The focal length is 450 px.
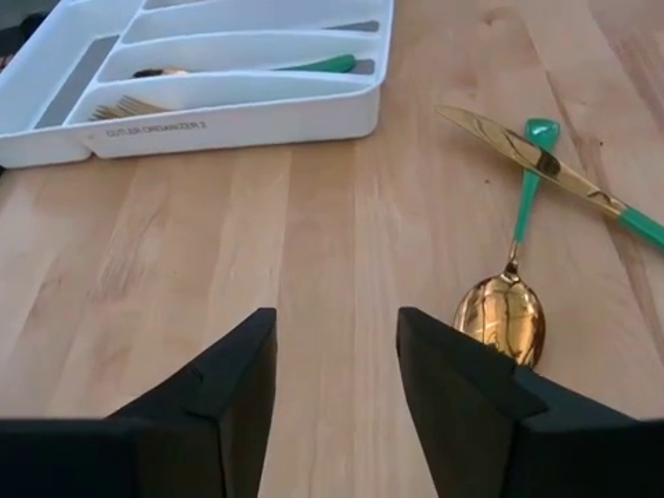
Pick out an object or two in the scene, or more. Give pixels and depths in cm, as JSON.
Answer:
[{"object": "knife", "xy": [544, 163], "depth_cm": 27.2}]

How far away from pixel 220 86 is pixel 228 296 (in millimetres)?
186

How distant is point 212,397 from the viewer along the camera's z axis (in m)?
0.062

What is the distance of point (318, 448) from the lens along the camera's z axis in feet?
0.705

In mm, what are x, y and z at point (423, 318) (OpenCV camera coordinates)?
(20, 15, 99)

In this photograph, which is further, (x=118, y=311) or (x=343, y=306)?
(x=118, y=311)

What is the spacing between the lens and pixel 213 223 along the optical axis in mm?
316

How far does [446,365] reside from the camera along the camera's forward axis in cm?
7.9

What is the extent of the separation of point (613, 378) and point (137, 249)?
0.294 metres

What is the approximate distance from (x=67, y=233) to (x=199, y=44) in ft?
0.675

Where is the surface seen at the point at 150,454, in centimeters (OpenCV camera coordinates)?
(-1.5, 1.7, 3.6)

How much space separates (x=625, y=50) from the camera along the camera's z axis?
1.089 feet

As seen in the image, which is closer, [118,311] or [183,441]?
[183,441]

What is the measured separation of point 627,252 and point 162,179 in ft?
1.047

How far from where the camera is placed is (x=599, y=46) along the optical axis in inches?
13.42

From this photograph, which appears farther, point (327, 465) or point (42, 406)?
point (42, 406)

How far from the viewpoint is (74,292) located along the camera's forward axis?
11.98 inches

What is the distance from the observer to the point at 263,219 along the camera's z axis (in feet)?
1.014
